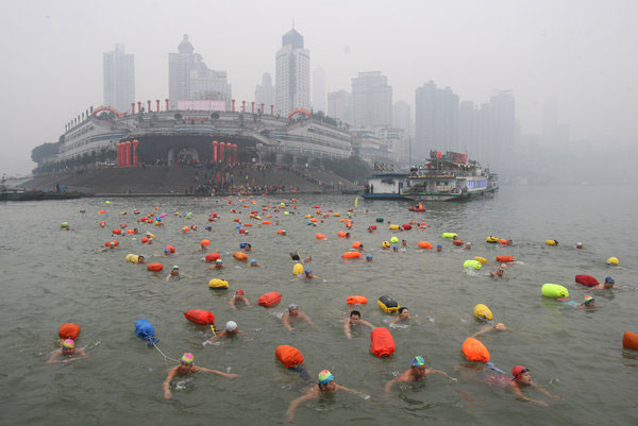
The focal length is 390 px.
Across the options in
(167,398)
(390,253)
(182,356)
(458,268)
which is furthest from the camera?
(390,253)

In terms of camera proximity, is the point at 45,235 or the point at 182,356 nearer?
the point at 182,356

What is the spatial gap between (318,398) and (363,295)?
7469 mm

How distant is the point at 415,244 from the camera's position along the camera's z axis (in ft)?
91.2

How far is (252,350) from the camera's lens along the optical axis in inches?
444

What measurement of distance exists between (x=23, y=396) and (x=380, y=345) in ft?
28.9

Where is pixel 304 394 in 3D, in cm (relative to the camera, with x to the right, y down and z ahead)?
(-34, 427, 916)

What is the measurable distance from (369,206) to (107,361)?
55303 mm

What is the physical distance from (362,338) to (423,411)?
371 centimetres

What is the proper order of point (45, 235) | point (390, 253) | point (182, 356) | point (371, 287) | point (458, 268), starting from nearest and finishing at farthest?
point (182, 356) < point (371, 287) < point (458, 268) < point (390, 253) < point (45, 235)

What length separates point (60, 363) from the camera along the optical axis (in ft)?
34.7

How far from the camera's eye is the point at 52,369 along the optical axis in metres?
10.3

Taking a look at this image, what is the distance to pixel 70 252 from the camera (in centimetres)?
2516

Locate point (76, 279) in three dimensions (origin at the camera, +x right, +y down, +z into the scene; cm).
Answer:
(-1162, 320, 1864)

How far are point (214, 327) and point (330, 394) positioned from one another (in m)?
5.15

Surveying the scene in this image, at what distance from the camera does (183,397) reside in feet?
29.8

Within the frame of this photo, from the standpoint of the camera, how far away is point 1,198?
71.3 metres

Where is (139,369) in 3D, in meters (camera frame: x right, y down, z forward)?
(-4.72, 4.12, 10.28)

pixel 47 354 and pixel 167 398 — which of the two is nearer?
pixel 167 398

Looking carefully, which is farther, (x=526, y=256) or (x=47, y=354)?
(x=526, y=256)

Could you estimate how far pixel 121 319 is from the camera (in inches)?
535

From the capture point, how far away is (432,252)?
2522cm

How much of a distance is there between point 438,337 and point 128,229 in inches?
1164
